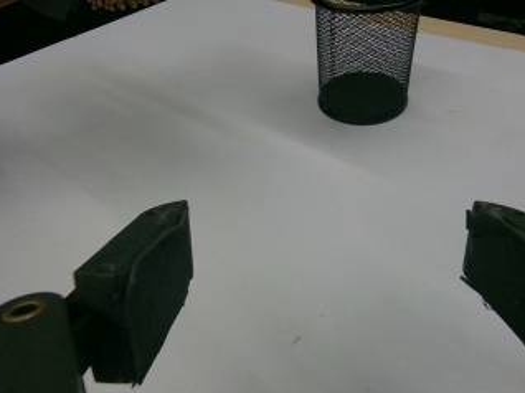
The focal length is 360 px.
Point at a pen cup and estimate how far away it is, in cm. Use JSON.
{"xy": [365, 28], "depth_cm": 25.3}
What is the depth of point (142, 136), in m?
0.327
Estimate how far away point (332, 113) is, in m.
0.318
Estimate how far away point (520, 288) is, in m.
0.078
